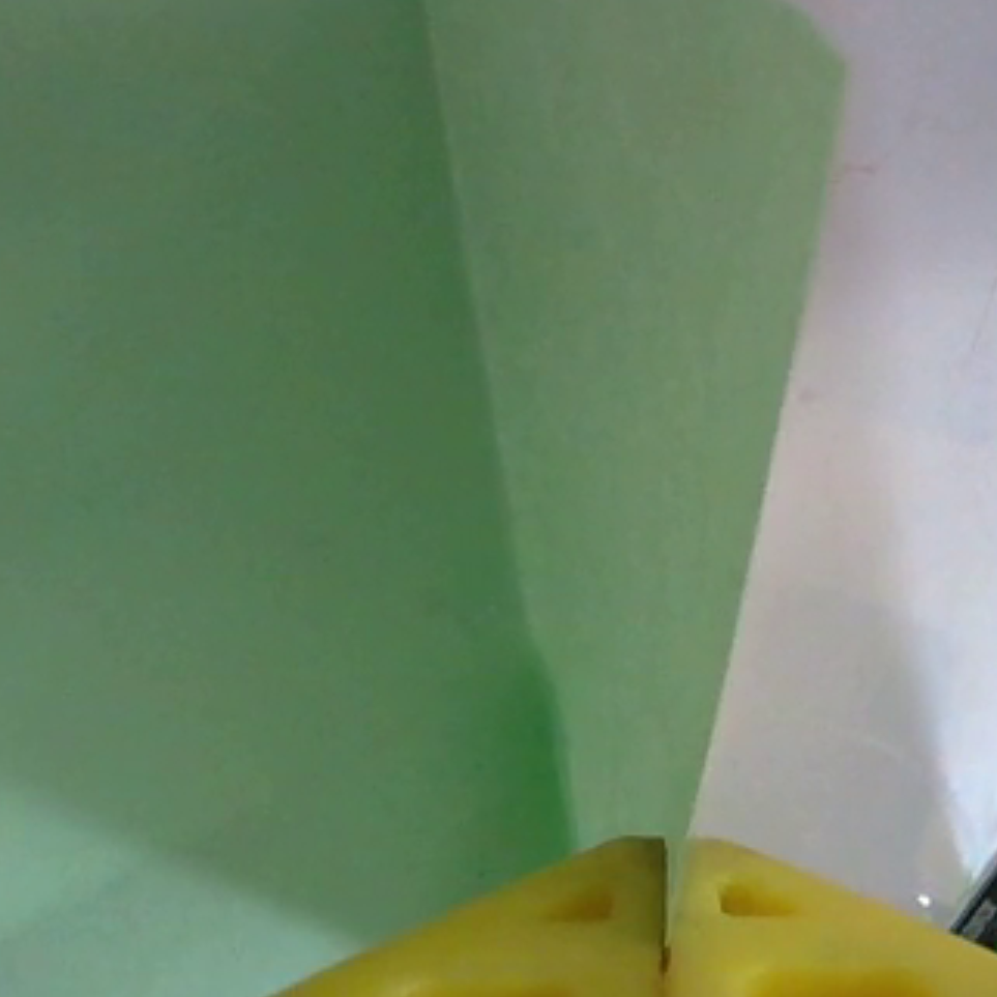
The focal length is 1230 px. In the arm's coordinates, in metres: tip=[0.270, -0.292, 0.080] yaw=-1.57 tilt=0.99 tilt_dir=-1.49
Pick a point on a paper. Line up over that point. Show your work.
Paper: pixel (104, 675)
Where the gripper would land: (155, 666)
Gap right in the picture ~ -0.005 m
Gap up in the picture ~ 0.002 m
Picture right, in the arm's axes = (cos(yaw), sin(yaw)) = (cos(-1.57), sin(-1.57)) = (0.001, -1.000)
Picture up, in the arm's axes = (-sin(yaw), cos(yaw)) = (1.000, 0.001)
Move = gap right * picture right + gap up * picture up = -0.005 * (0.001, -1.000) + 0.002 * (1.000, 0.001) = (0.002, 0.005) m
New position = tip + move = (0.270, -0.292) + (0.002, 0.005) = (0.272, -0.287) m
Length of the move = sqrt(0.002**2 + 0.005**2) = 0.005 m
Already lined up (within 0.02 m)? 0.005 < 0.02, so yes
